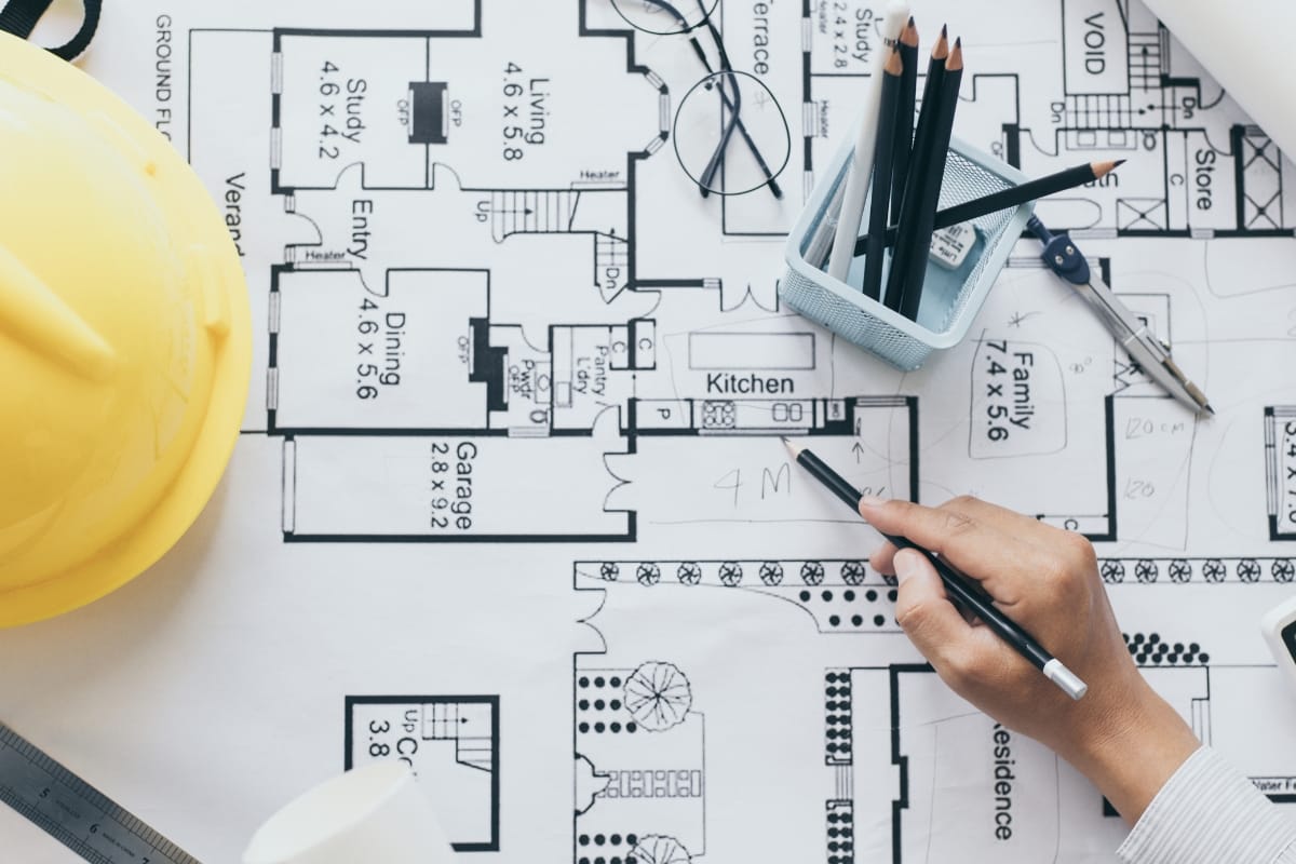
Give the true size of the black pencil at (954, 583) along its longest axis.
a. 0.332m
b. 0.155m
b
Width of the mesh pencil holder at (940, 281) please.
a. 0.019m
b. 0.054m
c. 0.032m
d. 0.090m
d
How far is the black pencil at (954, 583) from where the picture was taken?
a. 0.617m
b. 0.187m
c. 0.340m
a
